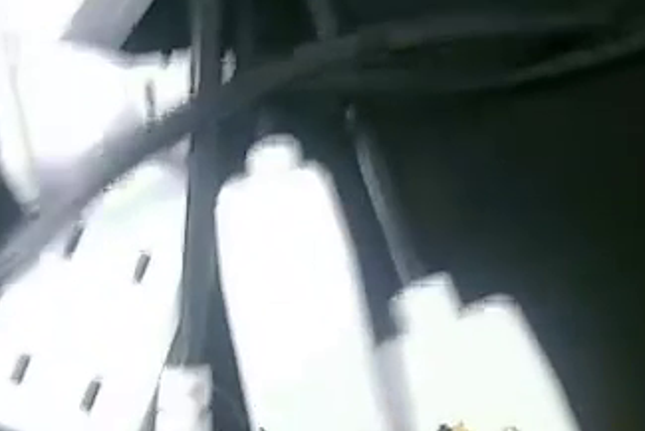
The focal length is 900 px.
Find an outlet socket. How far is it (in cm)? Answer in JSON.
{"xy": [82, 338], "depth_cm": 15.5}
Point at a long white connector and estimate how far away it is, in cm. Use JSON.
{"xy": [294, 296], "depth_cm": 15.0}
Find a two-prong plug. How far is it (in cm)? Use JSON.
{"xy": [62, 92], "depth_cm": 15.2}
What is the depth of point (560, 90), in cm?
17.0
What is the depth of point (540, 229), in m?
0.167
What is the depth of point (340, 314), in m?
0.150
